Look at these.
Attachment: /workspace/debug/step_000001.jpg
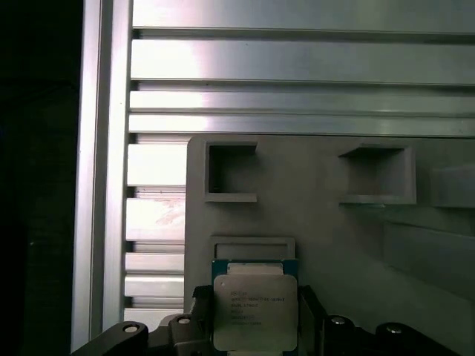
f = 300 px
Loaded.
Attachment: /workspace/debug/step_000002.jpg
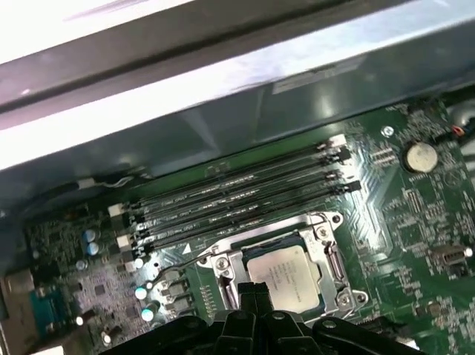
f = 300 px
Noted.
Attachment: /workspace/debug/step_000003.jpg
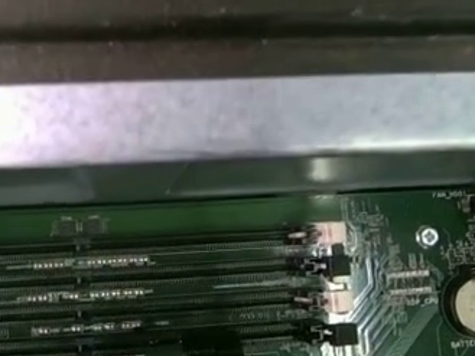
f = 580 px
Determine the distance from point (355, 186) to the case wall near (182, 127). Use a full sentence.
Point (355, 186) and the case wall near (182, 127) are 16.0 centimeters apart.
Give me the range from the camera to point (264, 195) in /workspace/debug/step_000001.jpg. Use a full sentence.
Seen from the camera, point (264, 195) in /workspace/debug/step_000001.jpg lies at a depth of 21.0 centimeters.
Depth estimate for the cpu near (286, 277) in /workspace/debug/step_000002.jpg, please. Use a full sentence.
The cpu near (286, 277) in /workspace/debug/step_000002.jpg is at a depth of 19.0 centimeters.
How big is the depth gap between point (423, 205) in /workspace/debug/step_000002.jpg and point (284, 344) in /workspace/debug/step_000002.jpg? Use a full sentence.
The additional distance from the camera to point (423, 205) in /workspace/debug/step_000002.jpg, beyond point (284, 344) in /workspace/debug/step_000002.jpg, is 11.0 centimeters.
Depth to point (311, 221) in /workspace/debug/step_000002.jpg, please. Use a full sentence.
Relative to the camera, point (311, 221) in /workspace/debug/step_000002.jpg sits at a depth of 19.7 centimeters.
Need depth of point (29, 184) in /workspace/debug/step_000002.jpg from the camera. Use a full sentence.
Point (29, 184) in /workspace/debug/step_000002.jpg is at a depth of 12.8 centimeters.
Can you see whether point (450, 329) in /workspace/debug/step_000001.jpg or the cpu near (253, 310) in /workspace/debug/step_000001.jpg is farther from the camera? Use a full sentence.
Ranking point (450, 329) in /workspace/debug/step_000001.jpg and the cpu near (253, 310) in /workspace/debug/step_000001.jpg by depth, the farther comes out as point (450, 329) in /workspace/debug/step_000001.jpg.
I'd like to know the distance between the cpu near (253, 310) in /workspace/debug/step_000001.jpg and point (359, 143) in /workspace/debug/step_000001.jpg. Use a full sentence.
Taking depth into account, the cpu near (253, 310) in /workspace/debug/step_000001.jpg and point (359, 143) in /workspace/debug/step_000001.jpg are 11.3 centimeters apart.
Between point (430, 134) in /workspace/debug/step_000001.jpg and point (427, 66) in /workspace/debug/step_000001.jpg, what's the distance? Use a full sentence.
The Euclidean distance from point (430, 134) in /workspace/debug/step_000001.jpg to point (427, 66) in /workspace/debug/step_000001.jpg measures 5.1 centimeters.
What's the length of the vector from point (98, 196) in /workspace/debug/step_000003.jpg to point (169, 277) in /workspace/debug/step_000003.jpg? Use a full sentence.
From point (98, 196) in /workspace/debug/step_000003.jpg to point (169, 277) in /workspace/debug/step_000003.jpg it is 3.5 centimeters.
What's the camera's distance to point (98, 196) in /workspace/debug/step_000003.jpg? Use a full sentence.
Point (98, 196) in /workspace/debug/step_000003.jpg sits 17.9 centimeters from the camera.
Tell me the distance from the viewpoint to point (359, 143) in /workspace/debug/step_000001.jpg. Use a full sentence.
The distance from the camera to point (359, 143) in /workspace/debug/step_000001.jpg comes out to 17.6 centimeters.
